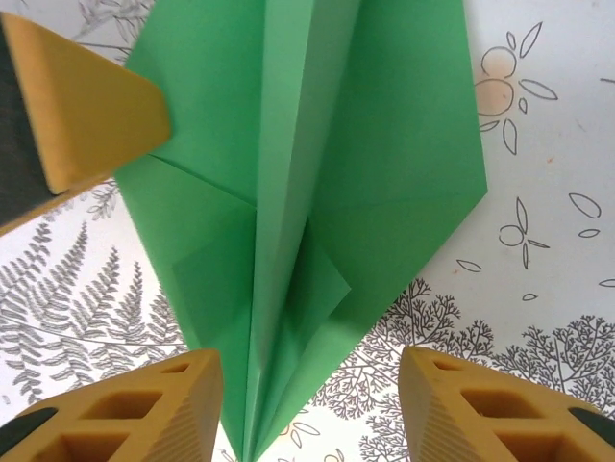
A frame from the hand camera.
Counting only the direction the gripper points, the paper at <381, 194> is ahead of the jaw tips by 4.1 cm.
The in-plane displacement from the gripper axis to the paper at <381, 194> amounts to 2.2 cm right and 3.0 cm up.
